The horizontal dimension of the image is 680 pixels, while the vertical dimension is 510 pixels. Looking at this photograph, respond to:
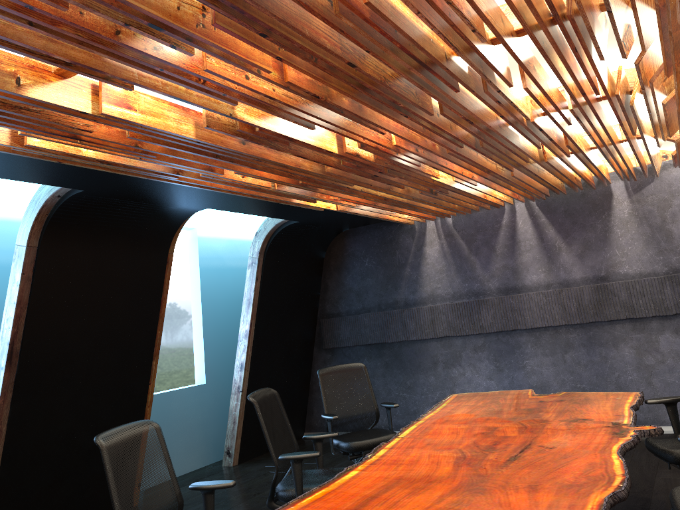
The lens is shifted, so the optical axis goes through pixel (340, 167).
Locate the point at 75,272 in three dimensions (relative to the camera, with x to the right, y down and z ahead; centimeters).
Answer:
(-256, 101, 563)

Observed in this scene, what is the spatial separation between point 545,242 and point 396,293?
7.52 feet

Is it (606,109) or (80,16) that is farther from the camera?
(606,109)

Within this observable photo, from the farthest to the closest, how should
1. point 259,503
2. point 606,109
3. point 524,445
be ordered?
point 606,109 > point 259,503 > point 524,445

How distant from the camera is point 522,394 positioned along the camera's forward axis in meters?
5.43

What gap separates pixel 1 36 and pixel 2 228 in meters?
4.72

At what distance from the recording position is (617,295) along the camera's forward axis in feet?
23.4

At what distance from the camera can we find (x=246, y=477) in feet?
22.8

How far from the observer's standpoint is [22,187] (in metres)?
6.59

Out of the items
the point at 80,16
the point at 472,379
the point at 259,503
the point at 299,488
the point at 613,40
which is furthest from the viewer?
the point at 472,379

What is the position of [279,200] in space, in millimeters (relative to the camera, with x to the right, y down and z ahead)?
(-616, 330, 5904)

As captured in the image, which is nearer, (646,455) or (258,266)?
(646,455)

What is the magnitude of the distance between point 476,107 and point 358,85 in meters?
1.15

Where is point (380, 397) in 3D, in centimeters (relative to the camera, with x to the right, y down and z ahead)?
(59, 337, 853)

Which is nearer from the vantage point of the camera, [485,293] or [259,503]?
[259,503]

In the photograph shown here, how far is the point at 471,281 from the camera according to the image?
811cm

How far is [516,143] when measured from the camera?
4.93 meters

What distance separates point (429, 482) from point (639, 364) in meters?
5.06

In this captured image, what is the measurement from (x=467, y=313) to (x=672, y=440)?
396 centimetres

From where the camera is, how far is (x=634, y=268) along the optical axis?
23.3 feet

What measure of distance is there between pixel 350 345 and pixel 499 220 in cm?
298

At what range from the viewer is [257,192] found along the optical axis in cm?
559

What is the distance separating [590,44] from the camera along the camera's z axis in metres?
3.21
